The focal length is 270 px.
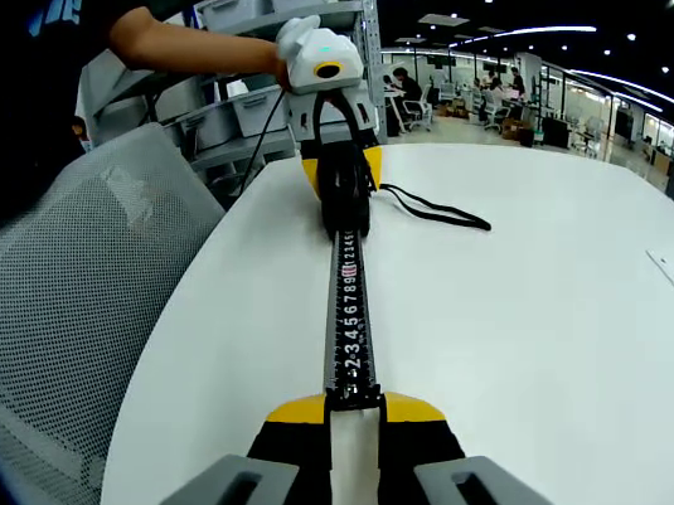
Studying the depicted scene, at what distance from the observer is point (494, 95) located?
3.613 metres

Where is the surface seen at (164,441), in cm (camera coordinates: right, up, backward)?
(-11.5, -11.6, -11.1)

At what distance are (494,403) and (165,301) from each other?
31.8 cm

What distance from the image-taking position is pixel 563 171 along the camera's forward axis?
1.261ft

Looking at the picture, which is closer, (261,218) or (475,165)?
(261,218)

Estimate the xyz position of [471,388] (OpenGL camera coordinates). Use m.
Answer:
(0.075, -0.076, -0.122)

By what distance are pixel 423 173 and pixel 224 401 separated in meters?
0.391

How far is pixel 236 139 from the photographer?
1259 millimetres

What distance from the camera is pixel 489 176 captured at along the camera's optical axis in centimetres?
36.3

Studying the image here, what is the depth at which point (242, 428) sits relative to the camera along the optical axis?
12.1cm

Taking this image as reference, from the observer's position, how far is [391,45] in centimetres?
456.0

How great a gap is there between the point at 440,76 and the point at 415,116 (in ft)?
7.410

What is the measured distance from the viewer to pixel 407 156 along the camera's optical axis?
467 mm

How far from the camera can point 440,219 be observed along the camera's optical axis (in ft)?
0.872

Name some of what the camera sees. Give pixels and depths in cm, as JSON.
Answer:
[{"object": "blade", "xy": [350, 312], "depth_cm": 16.7}]

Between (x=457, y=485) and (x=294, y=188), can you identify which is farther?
(x=294, y=188)

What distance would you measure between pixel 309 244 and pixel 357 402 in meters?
0.173

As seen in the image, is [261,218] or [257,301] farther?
[261,218]
